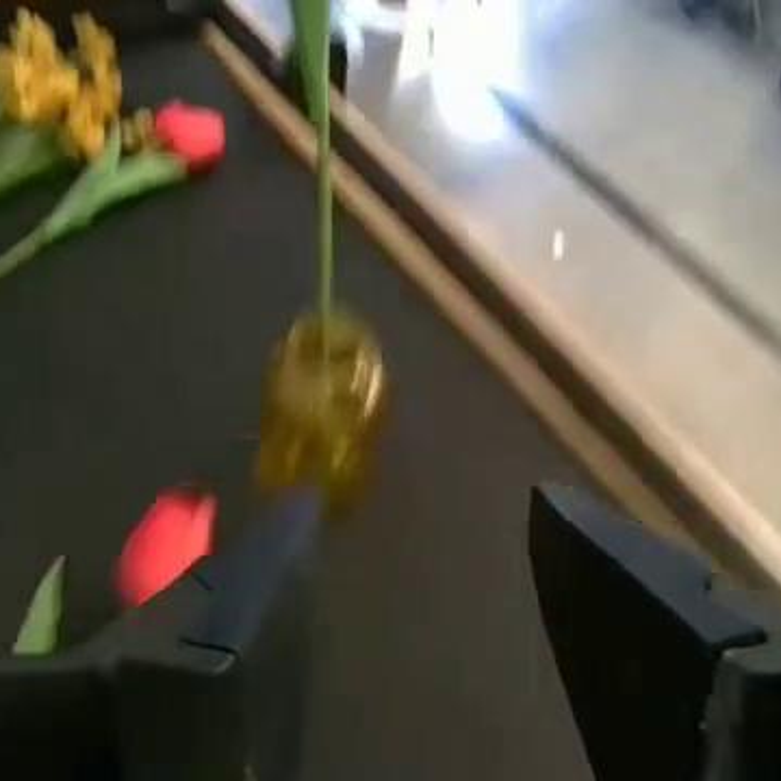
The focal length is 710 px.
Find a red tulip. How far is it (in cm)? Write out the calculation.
Location: (187, 126)
Edge pixels: (165, 105), (220, 155)
Apparent size = sqrt((220 - 165)**2 + (155 - 105)**2) = 74 px
Real size ~ 5.4 cm
Depth = focal length * real size / apparent size = 710 * 5.4 / 74 = 51.8 cm
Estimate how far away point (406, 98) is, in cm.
189.6
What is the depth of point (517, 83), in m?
2.23
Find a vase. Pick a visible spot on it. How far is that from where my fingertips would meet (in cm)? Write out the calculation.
Where the fingertips would meet: pixel (446, 510), depth ~ 10.9 cm
Vase: pixel (328, 380), depth ~ 30.2 cm
Ahead = object depth - fingertip depth = 30.2 - 10.9 = 19.3 cm
Right of the fingertips ~ -3.1 cm
Down from the fingertips ~ -2.3 cm
Total distance = sqrt(ahead**2 + right**2 + down**2) = sqrt(19.3**2 + (-3.1)**2 + (-2.3)**2) = 19.7 cm
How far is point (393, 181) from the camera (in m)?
0.50
